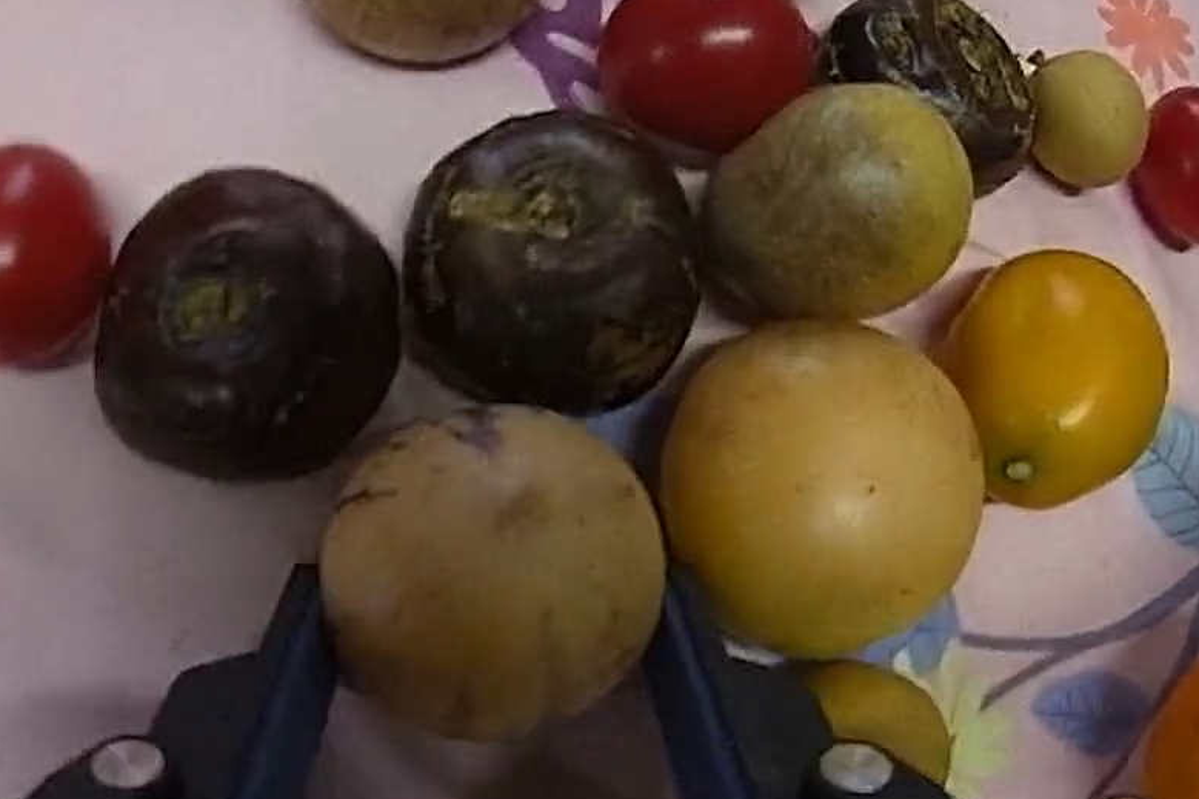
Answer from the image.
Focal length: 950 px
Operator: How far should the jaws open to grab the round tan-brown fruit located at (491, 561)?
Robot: Just about 0.040 m.
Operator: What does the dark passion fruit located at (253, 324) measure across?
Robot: 0.040 m or so.
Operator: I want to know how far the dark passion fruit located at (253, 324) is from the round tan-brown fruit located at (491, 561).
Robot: Around 0.042 m, point to point.
